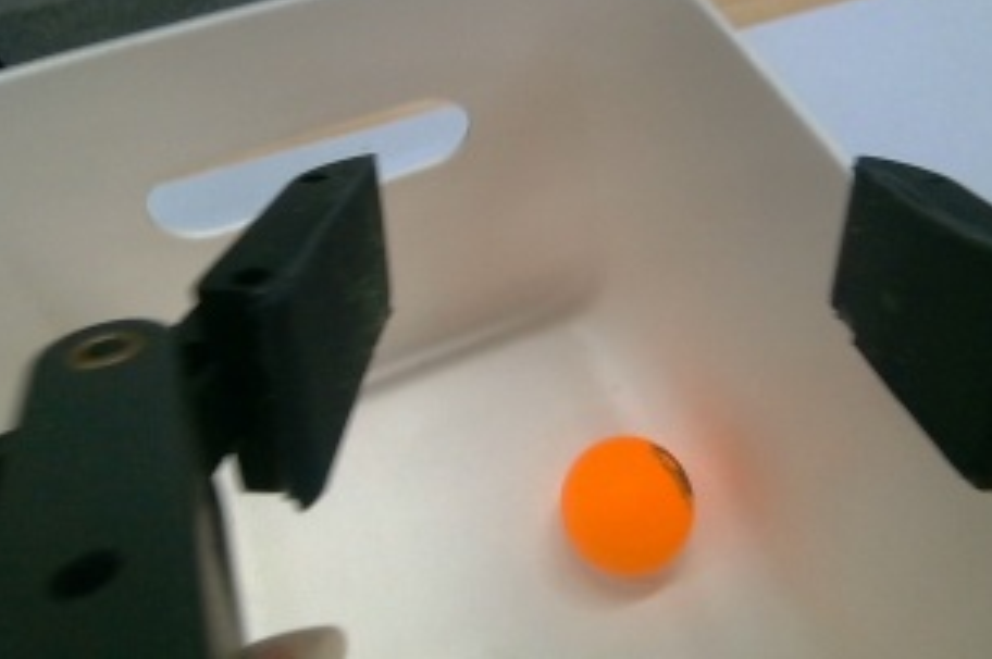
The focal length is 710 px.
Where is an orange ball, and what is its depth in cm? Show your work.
Position in the image: (628, 490)
Edges: (628, 438), (628, 575)
Size in the image = 575 - 438 = 137 px
Actual size ≈ 4.1 cm
Depth = focal length * actual size / size in the image = 710 * 4.1 / 137 = 21.2 cm
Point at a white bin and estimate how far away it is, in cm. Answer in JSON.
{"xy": [611, 243], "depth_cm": 24.1}
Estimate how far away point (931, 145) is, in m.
0.317
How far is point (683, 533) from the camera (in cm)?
21.9
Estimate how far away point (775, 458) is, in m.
0.198
